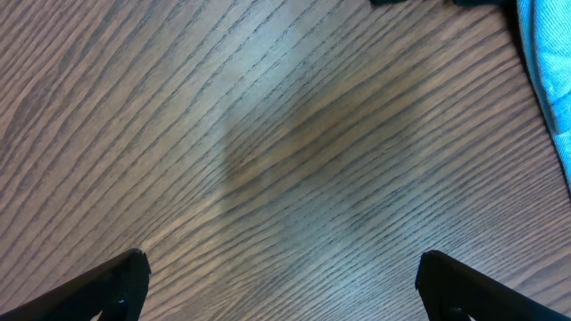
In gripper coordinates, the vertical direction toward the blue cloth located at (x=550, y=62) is up.
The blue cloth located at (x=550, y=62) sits 16.0 cm from the gripper's fingertips.
